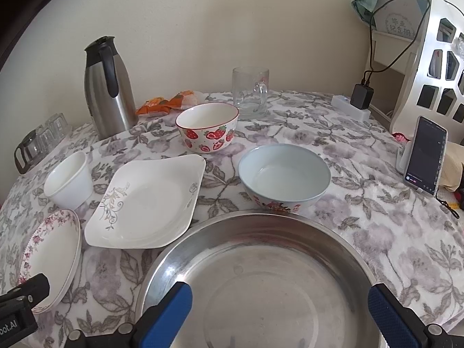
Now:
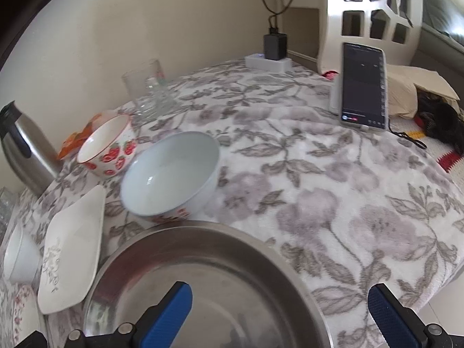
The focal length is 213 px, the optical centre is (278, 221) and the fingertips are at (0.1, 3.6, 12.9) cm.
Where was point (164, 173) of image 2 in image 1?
[274, 170]
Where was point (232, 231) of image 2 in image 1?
[332, 233]
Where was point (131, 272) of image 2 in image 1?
[221, 239]
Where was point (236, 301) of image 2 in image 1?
[316, 288]
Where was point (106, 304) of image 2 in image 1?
[183, 260]
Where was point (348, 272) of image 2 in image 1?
[393, 287]
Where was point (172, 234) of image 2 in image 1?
[278, 221]
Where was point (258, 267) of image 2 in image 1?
[344, 265]
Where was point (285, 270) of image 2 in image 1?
[368, 274]
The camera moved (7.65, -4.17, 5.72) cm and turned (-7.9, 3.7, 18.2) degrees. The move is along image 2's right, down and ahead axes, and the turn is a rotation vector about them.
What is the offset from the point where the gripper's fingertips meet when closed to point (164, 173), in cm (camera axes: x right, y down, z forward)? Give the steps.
Match in image 1: (274, 170)
Lens distortion: too large to triangulate
Depth: about 21.6 cm
Right of the camera: about -13.2 cm
Down from the camera: about -5.6 cm
From the fingertips = (right, down, depth) - fingertips = (-13.2, -5.6, 21.6) - (0.1, 3.6, 12.9) = (-13.3, -9.2, 8.7) cm
Between the fingers? no
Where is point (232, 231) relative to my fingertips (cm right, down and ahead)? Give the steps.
Match in image 1: (332, 233)
Lens distortion: small
Corrected for the turn = (332, 233) rotated by (7.9, -3.7, -18.2) degrees = (315, 189)
Shift in x = 315 - 232 = 83 px
Pixels from centre = 315 - 278 = 37 px
Depth = (focal length * move right - pixels from centre * move ahead) / shift = (213 * 7.65 - 37 * 5.72) / 83 = (1629.45 - 211.64) / 83 = 1417.81 / 83 = 17.1 cm
Right of the camera = (x - centre x) * depth / focal length = (232 - 278) * 17.1 / 213 = -3.7 cm
Down from the camera = (y - centre y) * depth / focal length = (231 - 221) * 17.1 / 213 = 0.8 cm
From the fingertips = (right, down, depth) - fingertips = (-3.7, 0.8, 17.1) - (0.1, 3.6, 12.9) = (-3.8, -2.8, 4.2) cm
Between the fingers? no
